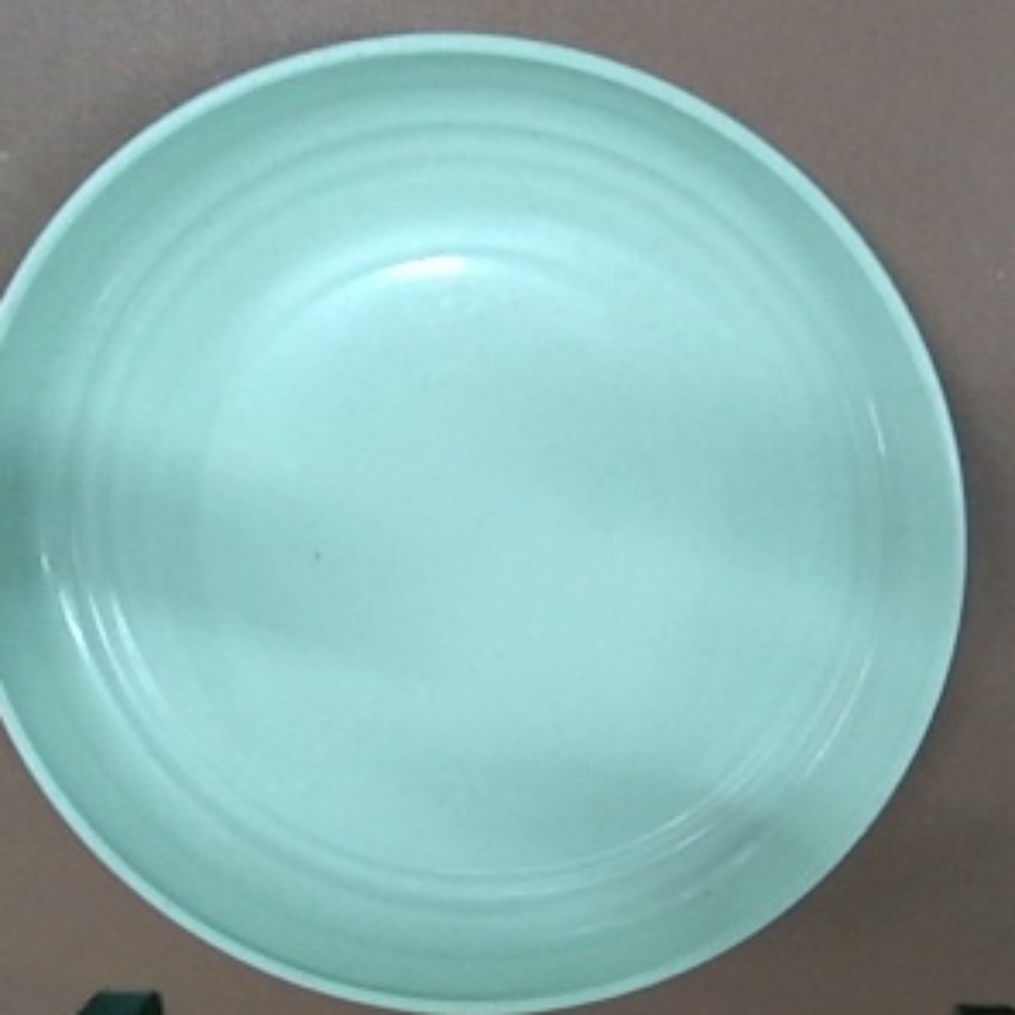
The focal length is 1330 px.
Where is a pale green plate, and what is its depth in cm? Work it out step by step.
Pixel: (461, 512)
Edge pixels: (459, 36), (459, 1009)
Apparent span = 1009 − 36 = 973 px
Actual span ≈ 19.8 cm
Depth = focal length × actual span ÷ apparent span = 1330 × 19.8 ÷ 973 = 27.1 cm
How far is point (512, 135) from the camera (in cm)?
25.7
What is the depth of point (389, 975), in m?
0.290
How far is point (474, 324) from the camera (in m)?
0.272
